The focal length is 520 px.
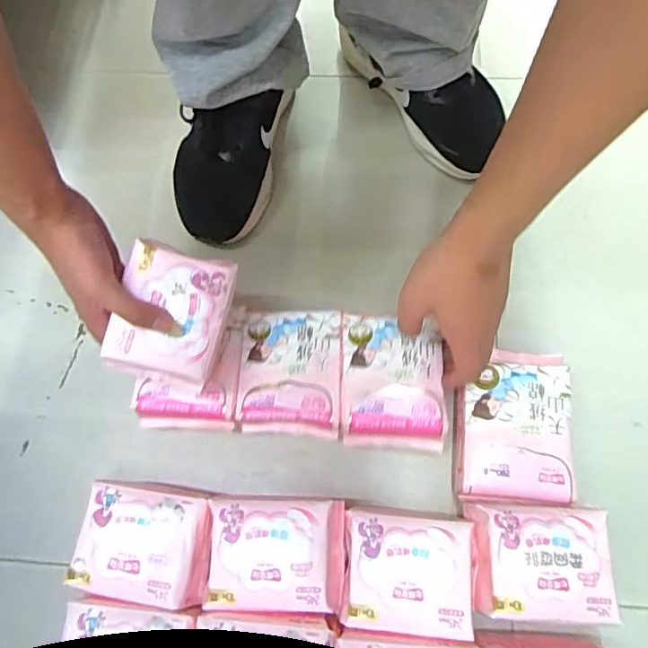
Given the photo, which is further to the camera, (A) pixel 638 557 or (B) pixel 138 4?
(B) pixel 138 4

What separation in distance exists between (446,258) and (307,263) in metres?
0.233

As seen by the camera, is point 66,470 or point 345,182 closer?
point 66,470

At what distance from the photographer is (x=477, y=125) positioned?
59.6 centimetres

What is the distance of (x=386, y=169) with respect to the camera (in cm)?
63.0

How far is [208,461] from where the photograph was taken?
1.705 feet

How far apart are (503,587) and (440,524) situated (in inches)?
2.49

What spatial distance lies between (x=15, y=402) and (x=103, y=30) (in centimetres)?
54.3

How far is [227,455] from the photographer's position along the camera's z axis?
0.521 m

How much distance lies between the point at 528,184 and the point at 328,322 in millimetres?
240

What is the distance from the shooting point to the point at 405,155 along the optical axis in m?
0.632

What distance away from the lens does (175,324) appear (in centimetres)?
41.9

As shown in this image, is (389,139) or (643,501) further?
(389,139)

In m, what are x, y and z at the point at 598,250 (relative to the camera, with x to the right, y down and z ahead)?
(0.300, -0.080, 0.568)

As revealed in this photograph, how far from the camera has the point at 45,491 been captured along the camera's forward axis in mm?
510

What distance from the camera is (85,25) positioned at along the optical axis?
0.743 metres

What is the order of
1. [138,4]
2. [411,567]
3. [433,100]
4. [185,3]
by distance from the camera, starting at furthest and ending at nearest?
[138,4] > [433,100] > [185,3] > [411,567]

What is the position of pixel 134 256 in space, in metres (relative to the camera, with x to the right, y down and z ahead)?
(-0.151, -0.054, 0.413)

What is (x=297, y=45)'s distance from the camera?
0.561m

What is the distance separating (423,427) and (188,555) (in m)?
0.225

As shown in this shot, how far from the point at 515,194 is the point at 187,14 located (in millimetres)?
339

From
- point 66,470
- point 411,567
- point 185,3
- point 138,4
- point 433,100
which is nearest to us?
point 411,567

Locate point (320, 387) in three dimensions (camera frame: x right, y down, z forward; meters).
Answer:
(-0.003, 0.059, 0.483)
